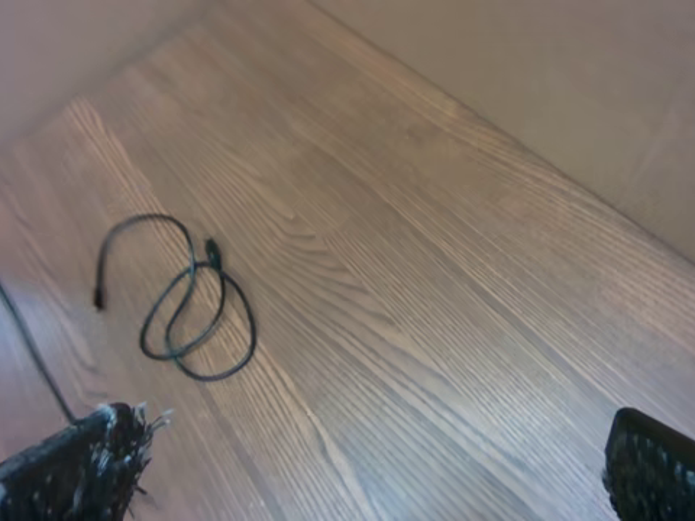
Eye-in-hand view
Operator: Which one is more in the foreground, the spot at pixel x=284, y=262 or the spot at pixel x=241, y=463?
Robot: The spot at pixel x=241, y=463.
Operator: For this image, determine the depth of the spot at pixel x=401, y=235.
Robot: 21.0 inches.
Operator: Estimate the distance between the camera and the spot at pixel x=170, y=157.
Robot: 26.9 inches.
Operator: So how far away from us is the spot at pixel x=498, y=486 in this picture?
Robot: 15.6 inches.
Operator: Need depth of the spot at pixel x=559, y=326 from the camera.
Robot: 17.5 inches.
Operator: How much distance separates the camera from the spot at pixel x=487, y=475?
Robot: 15.8 inches.
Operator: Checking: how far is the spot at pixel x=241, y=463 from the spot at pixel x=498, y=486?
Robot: 9.5 inches.
